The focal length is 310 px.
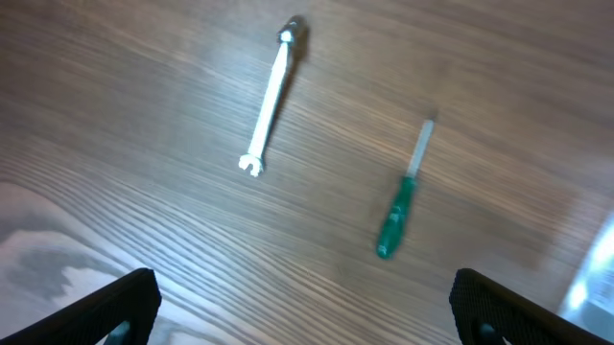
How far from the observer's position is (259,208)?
0.947 feet

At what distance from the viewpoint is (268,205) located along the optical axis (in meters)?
0.288

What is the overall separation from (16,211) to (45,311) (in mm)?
107

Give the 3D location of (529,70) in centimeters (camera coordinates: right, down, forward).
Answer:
(18.8, -8.8, 26.2)

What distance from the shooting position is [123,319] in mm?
78

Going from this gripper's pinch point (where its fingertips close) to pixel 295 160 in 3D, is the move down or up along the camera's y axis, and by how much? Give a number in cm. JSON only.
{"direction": "up", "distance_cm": 4.6}

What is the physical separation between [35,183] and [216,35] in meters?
0.234

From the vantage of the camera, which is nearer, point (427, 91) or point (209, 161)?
point (427, 91)

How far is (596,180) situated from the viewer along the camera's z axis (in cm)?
26.2

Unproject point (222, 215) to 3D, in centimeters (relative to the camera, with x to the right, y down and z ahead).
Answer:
(-8.0, 3.9, 29.2)

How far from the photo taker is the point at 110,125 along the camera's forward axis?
0.297 m

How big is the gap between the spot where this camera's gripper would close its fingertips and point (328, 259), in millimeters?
197

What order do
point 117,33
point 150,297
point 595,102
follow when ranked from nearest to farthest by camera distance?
point 150,297
point 595,102
point 117,33

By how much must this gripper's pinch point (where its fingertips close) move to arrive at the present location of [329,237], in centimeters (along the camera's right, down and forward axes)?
(2.1, 2.4, 18.9)

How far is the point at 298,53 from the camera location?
0.277 m

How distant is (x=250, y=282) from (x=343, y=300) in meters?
0.089

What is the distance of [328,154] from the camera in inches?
11.03

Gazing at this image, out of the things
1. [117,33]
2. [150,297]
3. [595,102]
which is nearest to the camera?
[150,297]

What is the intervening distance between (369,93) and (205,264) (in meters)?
0.220

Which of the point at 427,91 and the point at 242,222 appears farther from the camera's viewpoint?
the point at 242,222

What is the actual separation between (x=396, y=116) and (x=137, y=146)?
24.3cm

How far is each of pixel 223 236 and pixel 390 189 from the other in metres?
0.161

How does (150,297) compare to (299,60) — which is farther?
(299,60)

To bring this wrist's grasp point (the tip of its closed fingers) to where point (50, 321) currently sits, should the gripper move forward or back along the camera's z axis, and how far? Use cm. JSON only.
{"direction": "back", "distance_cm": 3.3}

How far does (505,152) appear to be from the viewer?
267 millimetres

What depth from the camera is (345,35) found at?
0.896 feet

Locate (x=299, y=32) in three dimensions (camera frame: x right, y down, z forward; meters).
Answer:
(-0.007, -0.116, 0.255)
